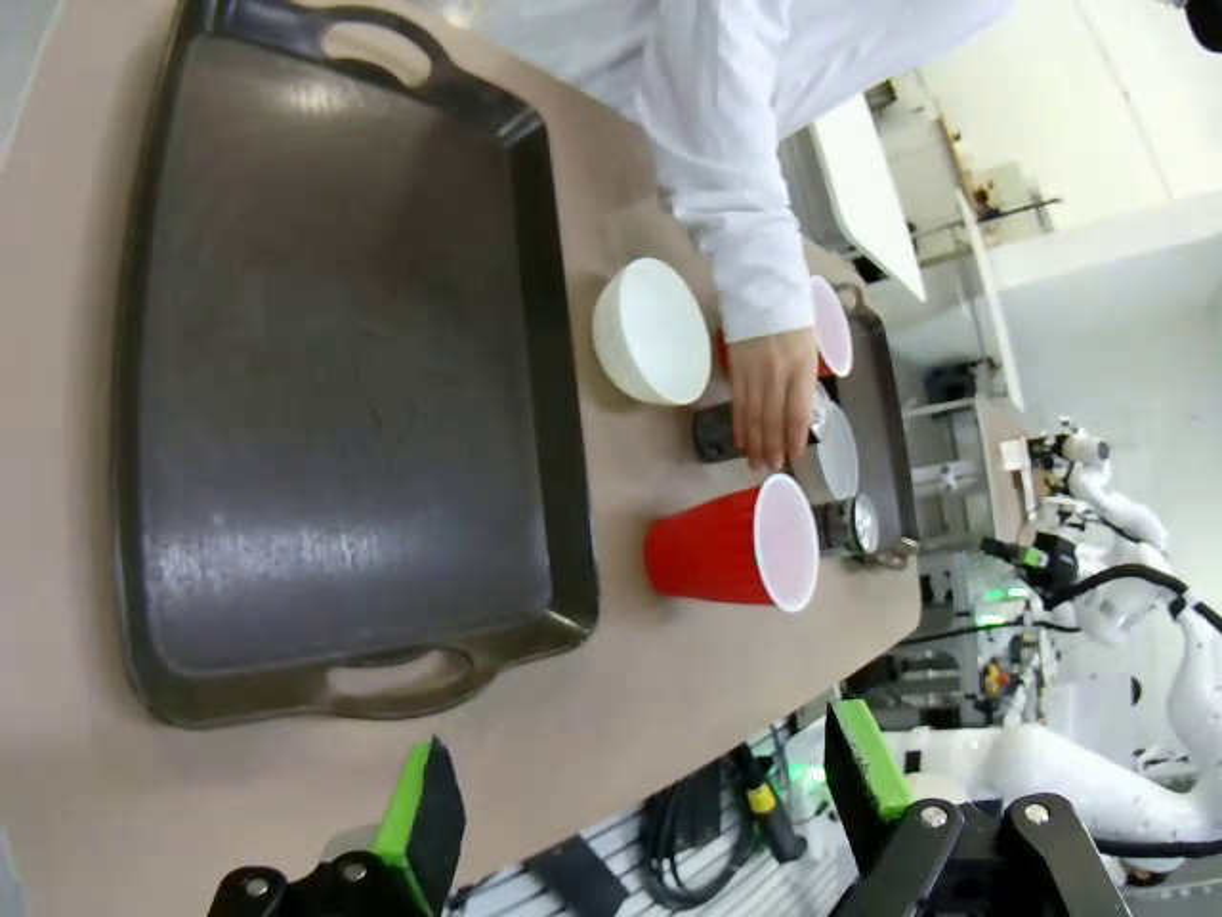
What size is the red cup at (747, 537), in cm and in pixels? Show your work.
Actual size: about 13.0 cm
Endpoints: (651, 525), (818, 547)
Size in pixels = sqrt((818 - 651)^2 + (547 - 525)^2) = 168 px
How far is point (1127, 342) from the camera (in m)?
4.105
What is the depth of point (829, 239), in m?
1.190
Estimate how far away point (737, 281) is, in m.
0.516
